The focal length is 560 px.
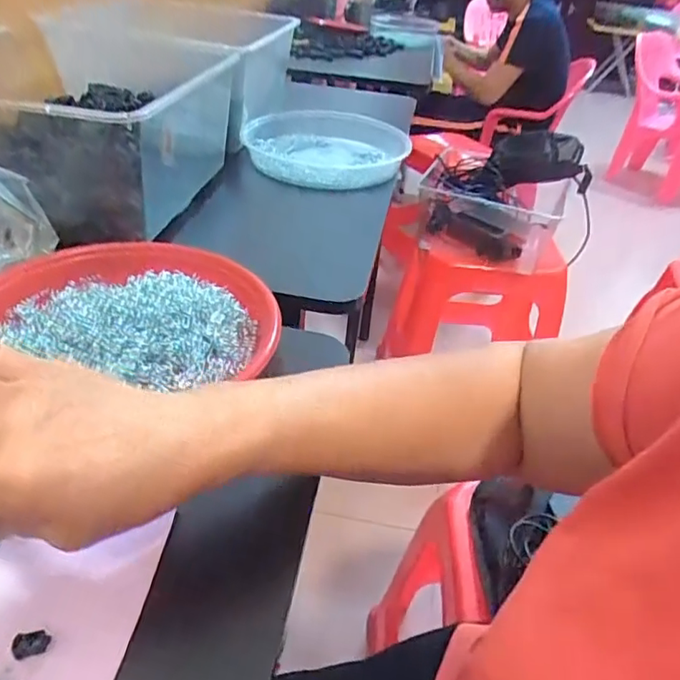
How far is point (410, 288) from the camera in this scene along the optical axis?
1381mm

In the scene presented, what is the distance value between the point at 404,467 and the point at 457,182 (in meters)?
1.025

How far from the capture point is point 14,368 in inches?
10.79

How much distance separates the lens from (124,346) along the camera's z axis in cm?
40.4

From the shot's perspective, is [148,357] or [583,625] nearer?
[583,625]

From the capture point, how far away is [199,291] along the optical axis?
45.4 cm

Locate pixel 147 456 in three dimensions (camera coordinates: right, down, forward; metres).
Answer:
(-0.086, 0.052, 0.250)

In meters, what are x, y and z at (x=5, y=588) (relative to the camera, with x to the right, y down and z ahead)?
(-0.167, 0.124, 0.279)

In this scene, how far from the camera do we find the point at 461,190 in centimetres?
120.9

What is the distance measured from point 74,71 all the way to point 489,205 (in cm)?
77.3

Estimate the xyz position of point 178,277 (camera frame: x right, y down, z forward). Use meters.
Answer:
(-0.134, -0.052, 0.464)

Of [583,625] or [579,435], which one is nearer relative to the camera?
[583,625]

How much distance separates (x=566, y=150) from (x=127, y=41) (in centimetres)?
92.8

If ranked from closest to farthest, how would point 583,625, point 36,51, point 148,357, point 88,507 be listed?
point 583,625, point 88,507, point 148,357, point 36,51

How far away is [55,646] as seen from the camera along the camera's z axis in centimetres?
25.9

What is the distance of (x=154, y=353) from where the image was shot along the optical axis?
0.407m

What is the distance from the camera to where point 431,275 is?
1312 millimetres

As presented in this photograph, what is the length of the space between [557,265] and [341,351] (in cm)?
90.6

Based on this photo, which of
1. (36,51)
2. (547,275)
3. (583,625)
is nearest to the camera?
(583,625)

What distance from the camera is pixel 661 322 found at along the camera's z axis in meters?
0.257

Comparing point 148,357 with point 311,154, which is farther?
point 311,154

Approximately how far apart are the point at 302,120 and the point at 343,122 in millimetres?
67

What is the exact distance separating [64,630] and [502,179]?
121.0 centimetres
